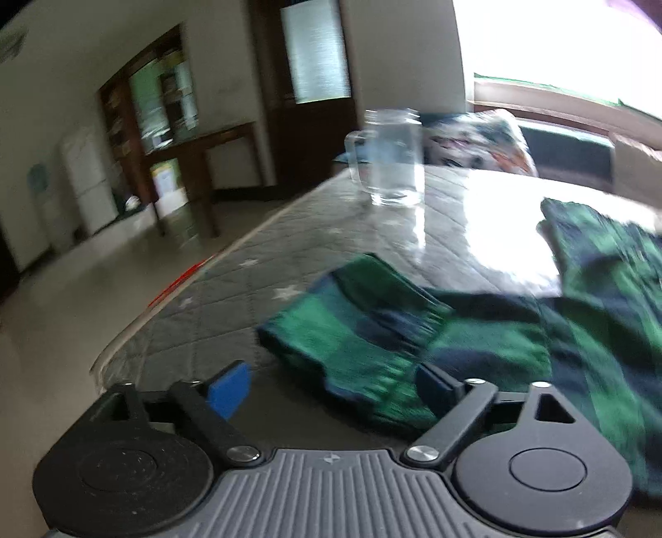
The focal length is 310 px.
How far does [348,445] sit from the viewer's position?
178 millimetres

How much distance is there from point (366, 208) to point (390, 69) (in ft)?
6.050

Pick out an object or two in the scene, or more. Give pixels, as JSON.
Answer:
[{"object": "clear glass mug", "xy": [391, 157]}, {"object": "glass-topped table", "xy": [257, 298]}]

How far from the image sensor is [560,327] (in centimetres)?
19.7

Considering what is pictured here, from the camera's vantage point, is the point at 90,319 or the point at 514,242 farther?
the point at 90,319

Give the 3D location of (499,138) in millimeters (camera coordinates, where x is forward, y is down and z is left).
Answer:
(1368, -841, -914)

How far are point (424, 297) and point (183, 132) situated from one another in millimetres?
3101

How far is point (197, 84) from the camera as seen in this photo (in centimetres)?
231.3

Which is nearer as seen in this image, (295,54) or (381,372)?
(381,372)

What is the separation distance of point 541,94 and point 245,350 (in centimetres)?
277.7

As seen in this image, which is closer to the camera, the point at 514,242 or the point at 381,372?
the point at 381,372

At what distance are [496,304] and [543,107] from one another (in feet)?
8.613

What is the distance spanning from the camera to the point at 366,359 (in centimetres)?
21.5

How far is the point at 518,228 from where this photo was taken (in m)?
0.379

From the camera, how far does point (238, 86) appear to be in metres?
2.190

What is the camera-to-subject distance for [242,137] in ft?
8.104

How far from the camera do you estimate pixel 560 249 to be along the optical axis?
0.298 m

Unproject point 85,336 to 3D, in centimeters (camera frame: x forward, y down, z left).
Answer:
(157.1, 30.4, 166.6)
